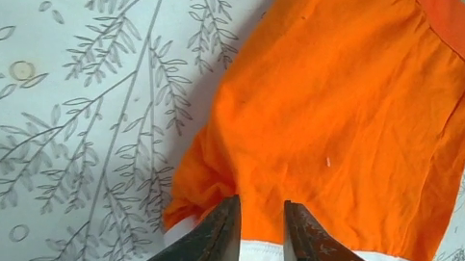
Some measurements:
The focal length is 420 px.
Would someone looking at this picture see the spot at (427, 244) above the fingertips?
no
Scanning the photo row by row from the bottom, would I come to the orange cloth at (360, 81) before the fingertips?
no
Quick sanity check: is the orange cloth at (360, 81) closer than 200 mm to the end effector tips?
yes
